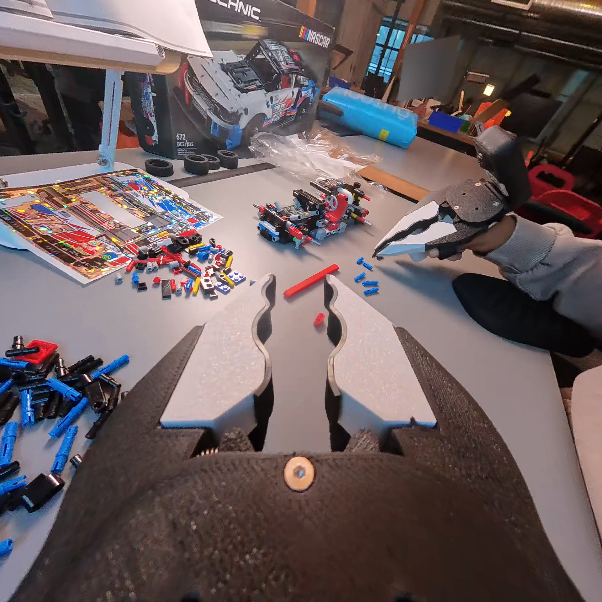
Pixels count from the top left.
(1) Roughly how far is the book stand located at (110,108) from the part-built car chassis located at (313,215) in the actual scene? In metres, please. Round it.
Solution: Somewhere around 0.30 m.
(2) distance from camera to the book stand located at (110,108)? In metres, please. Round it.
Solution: 0.32 m.
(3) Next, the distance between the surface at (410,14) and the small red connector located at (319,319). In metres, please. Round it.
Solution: About 7.51 m.
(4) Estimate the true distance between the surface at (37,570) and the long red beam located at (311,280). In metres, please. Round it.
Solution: Around 0.28 m.
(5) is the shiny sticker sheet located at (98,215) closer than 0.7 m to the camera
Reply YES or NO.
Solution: YES
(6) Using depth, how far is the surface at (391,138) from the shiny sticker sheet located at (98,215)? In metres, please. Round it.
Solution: Around 1.07 m.
